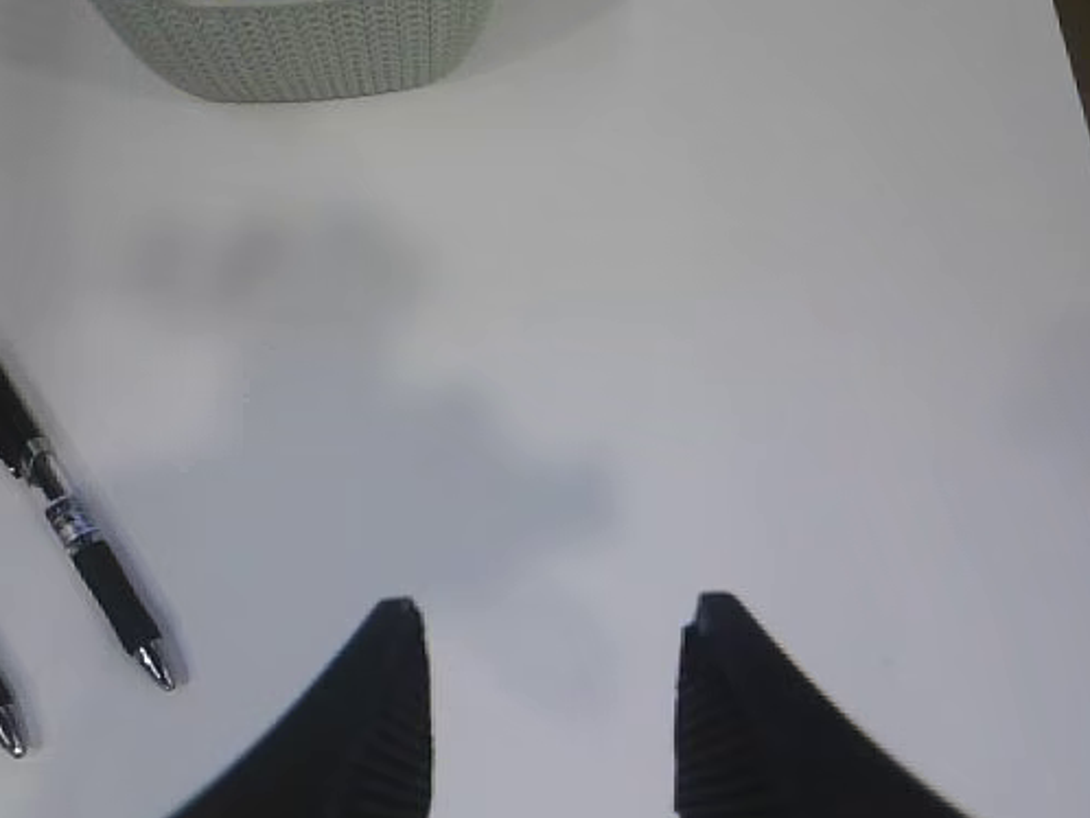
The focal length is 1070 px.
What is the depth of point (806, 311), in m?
0.399
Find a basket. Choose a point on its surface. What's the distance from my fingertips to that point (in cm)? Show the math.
Where the fingertips would meet: at (549, 627), depth ≈ 12.1 cm
Basket: at (274, 51), depth ≈ 36.8 cm
Ahead = object depth − fingertip depth = 36.8 − 12.1 = 24.7 cm
Right of the fingertips ≈ -9.6 cm
Down from the fingertips ≈ -14.5 cm
Distance = √(ahead² + right² + down²) = √(24.7² + (-9.6)² + (-14.5)²) = 30.2 cm
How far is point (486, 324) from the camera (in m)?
0.392
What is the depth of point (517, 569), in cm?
36.6
